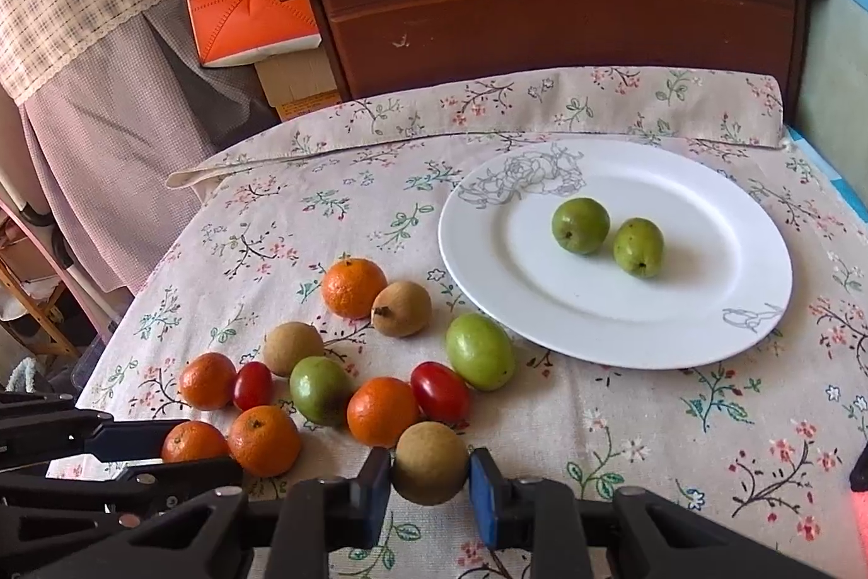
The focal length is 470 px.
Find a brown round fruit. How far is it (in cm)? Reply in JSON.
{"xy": [429, 459], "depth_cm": 13.6}
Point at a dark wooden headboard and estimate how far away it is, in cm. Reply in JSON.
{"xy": [561, 14], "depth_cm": 30.5}
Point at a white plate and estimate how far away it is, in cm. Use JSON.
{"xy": [561, 316], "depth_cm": 20.8}
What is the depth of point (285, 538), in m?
0.073
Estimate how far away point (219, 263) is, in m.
0.316
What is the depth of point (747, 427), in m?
0.166
